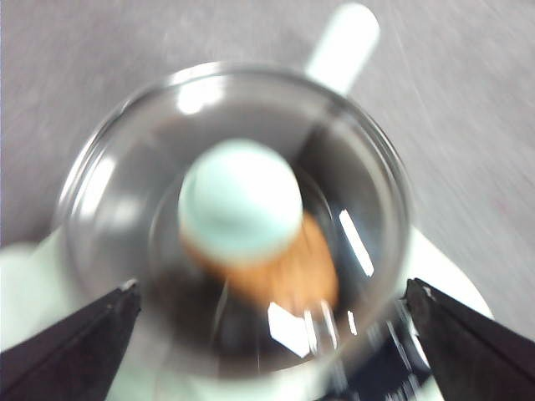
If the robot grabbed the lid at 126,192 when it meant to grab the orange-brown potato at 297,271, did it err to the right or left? Left.
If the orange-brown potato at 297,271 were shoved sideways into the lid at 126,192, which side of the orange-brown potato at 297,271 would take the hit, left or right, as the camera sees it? Left.
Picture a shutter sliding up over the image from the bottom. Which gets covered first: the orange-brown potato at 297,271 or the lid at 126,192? The orange-brown potato.
